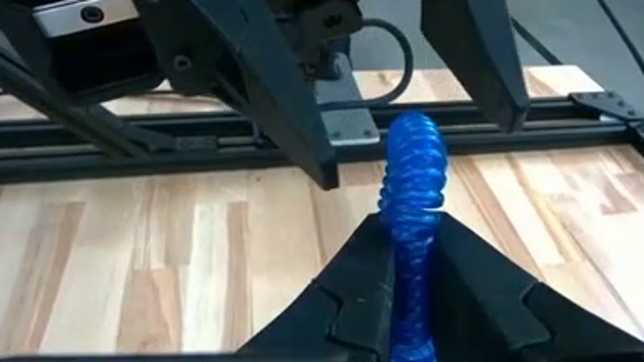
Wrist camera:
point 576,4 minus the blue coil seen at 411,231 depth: 323.3 centimetres
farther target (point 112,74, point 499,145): point 499,145
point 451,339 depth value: 8.2 centimetres
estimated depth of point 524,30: 287.8 centimetres
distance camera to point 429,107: 57.3 centimetres
